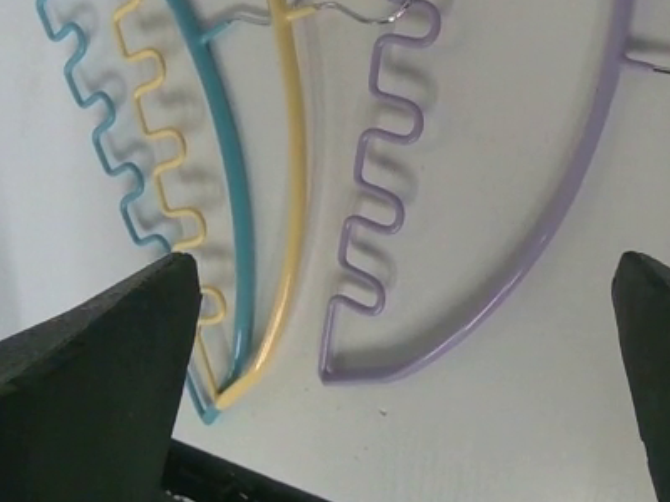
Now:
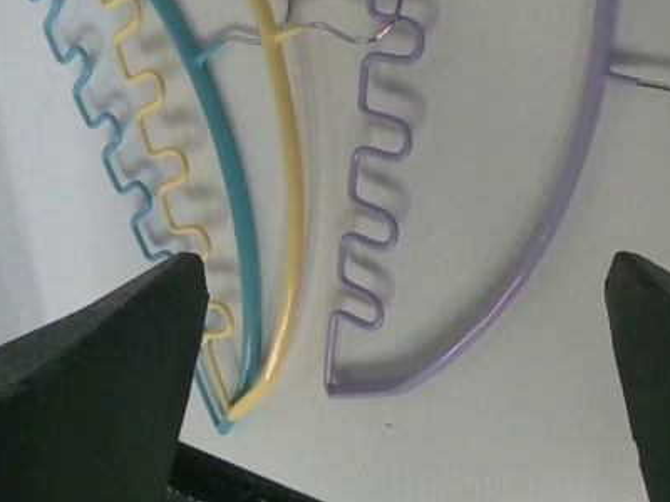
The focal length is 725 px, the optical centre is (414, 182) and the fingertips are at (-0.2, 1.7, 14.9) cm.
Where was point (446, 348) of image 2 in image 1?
[446, 335]
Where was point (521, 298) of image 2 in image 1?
[525, 286]
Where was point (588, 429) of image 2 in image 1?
[587, 415]
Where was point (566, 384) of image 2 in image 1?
[568, 370]
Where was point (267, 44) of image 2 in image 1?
[277, 23]
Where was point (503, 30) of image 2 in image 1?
[520, 16]
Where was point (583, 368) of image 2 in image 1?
[585, 355]
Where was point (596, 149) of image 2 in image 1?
[608, 135]
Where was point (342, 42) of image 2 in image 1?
[355, 23]
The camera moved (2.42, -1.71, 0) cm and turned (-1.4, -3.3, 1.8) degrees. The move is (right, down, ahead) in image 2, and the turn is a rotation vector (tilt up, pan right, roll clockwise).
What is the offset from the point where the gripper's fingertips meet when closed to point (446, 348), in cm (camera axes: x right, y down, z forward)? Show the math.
Match in image 1: (446, 335)
Lens distortion: small
With the camera's turn undone = (446, 335) rotated by (1.4, 3.3, -1.8) degrees = (492, 315)
Shift in x = 492 - 446 = 46 px
Pixels from centre = 492 - 414 = 78 px
Depth = (focal length * move right - pixels from centre * move ahead) / shift = (725 * 2.42 - 78 * 0) / 46 = (1754.5 - 0) / 46 = 1754.5 / 46 = 38.1 cm
Right of the camera = (x - centre x) * depth / focal length = (446 - 414) * 38.1 / 725 = 1.7 cm
Down from the camera = (y - centre y) * depth / focal length = (348 - 182) * 38.1 / 725 = 8.7 cm
Offset = (right, down, depth) - fingertips = (1.7, 8.7, 38.1) - (-0.2, 1.7, 14.9) = (1.9, 7.0, 23.2) cm
Between the fingers? no
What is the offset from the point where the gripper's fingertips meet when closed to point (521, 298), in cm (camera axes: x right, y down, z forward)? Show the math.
Match in image 1: (525, 286)
Lens distortion: small
With the camera's turn undone = (525, 286) rotated by (1.4, 3.3, -1.8) degrees = (571, 265)
Shift in x = 571 - 521 = 50 px
Pixels from centre = 571 - 414 = 157 px
Depth = (focal length * move right - pixels from centre * move ahead) / shift = (725 * 2.42 - 157 * 0) / 50 = (1754.5 - 0) / 50 = 1754.5 / 50 = 35.1 cm
Right of the camera = (x - centre x) * depth / focal length = (521 - 414) * 35.1 / 725 = 5.2 cm
Down from the camera = (y - centre y) * depth / focal length = (298 - 182) * 35.1 / 725 = 5.6 cm
Offset = (right, down, depth) - fingertips = (5.2, 5.6, 35.1) - (-0.2, 1.7, 14.9) = (5.4, 3.9, 20.2) cm
Between the fingers? no
